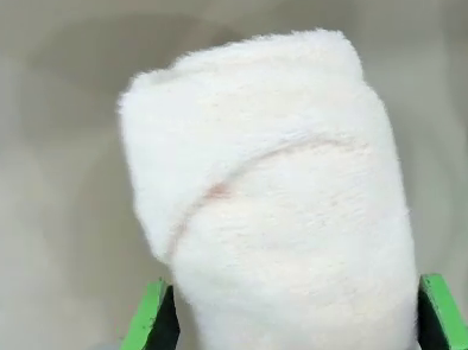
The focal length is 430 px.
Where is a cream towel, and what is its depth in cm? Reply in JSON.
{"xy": [270, 204], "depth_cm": 9.7}
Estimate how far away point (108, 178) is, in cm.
15.7
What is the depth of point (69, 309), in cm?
15.9
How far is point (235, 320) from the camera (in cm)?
10.4
